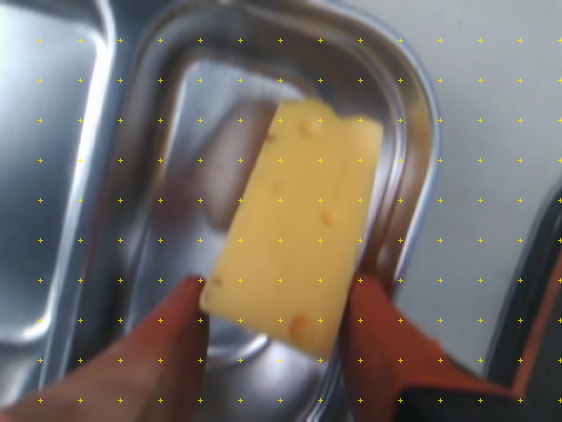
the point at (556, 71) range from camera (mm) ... 188
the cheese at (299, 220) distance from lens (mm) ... 103
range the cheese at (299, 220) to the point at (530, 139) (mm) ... 142
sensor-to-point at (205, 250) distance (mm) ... 178
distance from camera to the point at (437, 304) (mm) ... 203
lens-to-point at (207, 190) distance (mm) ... 173
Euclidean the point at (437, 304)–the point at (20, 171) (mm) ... 184
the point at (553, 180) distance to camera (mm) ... 199
